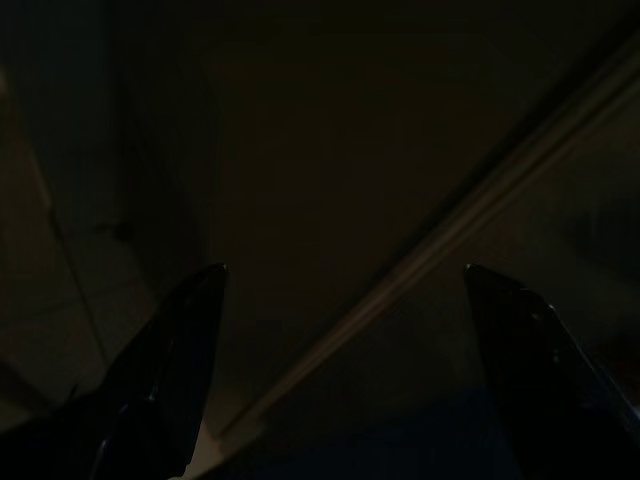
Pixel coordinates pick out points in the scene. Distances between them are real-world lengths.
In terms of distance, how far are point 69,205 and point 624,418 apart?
1.05 metres

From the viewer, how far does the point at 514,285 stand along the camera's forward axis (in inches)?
3.60

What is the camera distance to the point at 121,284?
0.87 m

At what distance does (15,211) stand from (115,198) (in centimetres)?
23.8

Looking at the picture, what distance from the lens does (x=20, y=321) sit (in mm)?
801

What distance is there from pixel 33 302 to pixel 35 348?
93mm

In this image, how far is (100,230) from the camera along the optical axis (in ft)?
2.95

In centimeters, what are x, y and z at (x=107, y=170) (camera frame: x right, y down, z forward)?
(-43.8, -14.0, 82.6)

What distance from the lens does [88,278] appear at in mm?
856

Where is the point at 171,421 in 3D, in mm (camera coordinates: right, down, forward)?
(-27, 32, 71)

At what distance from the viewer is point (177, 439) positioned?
0.07 metres

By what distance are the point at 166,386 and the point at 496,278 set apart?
75 millimetres

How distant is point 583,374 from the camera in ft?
0.22

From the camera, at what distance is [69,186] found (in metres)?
0.86

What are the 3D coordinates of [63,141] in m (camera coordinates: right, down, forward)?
(-0.525, -0.199, 0.821)

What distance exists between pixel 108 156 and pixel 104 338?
366 millimetres

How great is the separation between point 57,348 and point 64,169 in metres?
0.36

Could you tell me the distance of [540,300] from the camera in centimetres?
8.3
